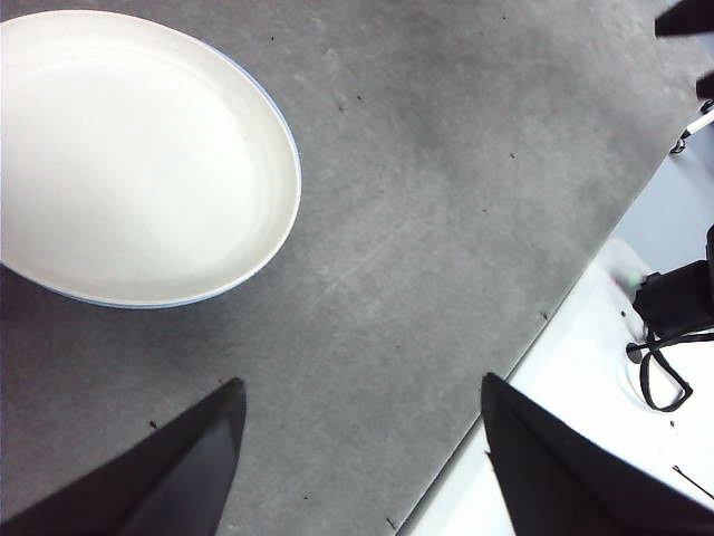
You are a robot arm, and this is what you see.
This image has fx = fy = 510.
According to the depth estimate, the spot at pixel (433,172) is 445 millimetres from the camera.
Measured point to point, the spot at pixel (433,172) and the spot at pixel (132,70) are 245 millimetres apart.
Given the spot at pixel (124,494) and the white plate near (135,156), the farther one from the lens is the white plate near (135,156).
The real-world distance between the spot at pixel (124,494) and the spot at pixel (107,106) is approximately 287 millimetres.
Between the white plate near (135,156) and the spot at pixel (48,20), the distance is 82 millimetres.
